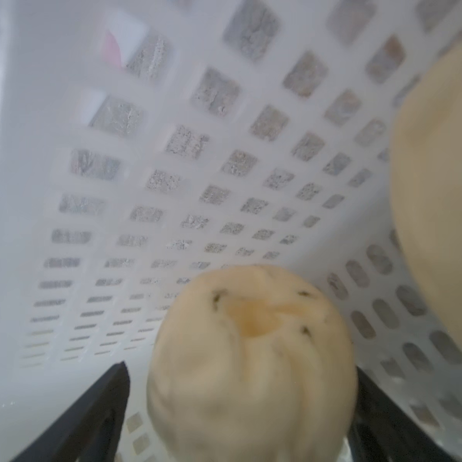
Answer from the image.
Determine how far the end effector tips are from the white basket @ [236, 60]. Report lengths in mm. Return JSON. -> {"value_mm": 93}
